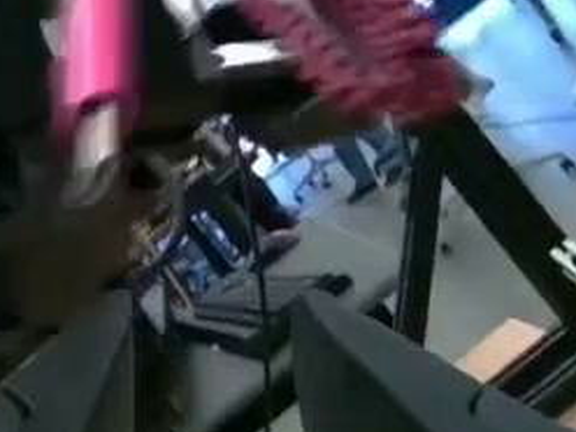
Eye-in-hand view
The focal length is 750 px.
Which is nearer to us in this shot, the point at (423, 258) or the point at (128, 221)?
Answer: Pretty sure it's the point at (128, 221).
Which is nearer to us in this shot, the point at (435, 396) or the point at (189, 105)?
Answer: Pretty sure it's the point at (435, 396).
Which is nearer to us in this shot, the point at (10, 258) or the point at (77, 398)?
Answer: Pretty sure it's the point at (77, 398).
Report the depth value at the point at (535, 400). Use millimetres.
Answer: That's 662 mm.
